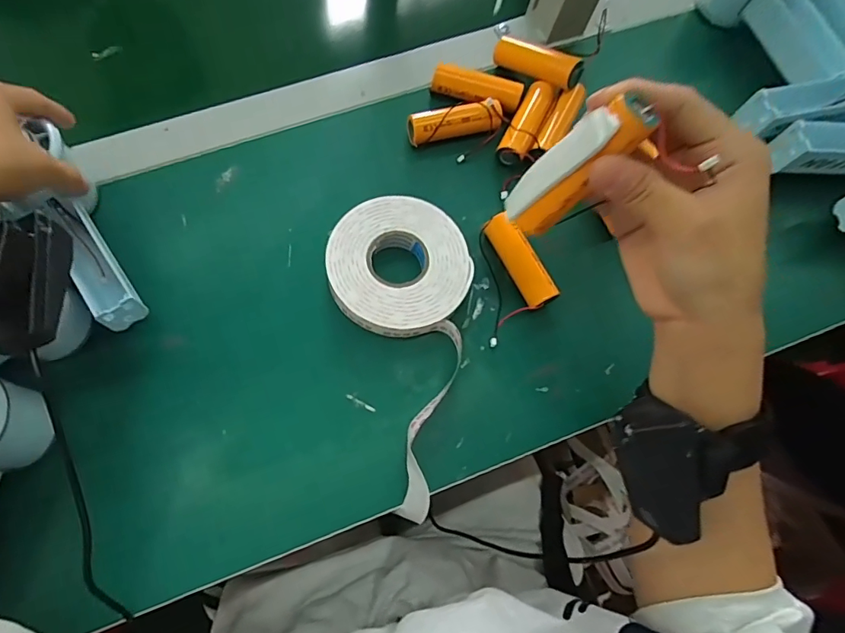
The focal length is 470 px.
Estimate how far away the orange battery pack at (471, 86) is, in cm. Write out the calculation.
Opposite edges: (433, 74), (521, 100)
Real size ≈ 7.3 cm
Size in the image = sqrt((521 - 433)^2 + (100 - 74)^2) = 92 px
Distance from the camera = focal length * real size / size in the image = 470 * 7.3 / 92 = 37.3 cm
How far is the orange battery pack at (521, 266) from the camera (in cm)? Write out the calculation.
Opposite edges: (494, 216), (546, 302)
Real size ≈ 7.3 cm
Size in the image = sqrt((546 - 494)^2 + (302 - 216)^2) = 100 px
Distance from the camera = focal length * real size / size in the image = 470 * 7.3 / 100 = 34.3 cm
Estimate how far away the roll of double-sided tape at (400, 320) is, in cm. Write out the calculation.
Opposite edges: (342, 217), (427, 516)
Real size ≈ 21.2 cm
Size in the image = sqrt((427 - 342)^2 + (516 - 217)^2) = 311 px
Distance from the camera = focal length * real size / size in the image = 470 * 21.2 / 311 = 32.0 cm
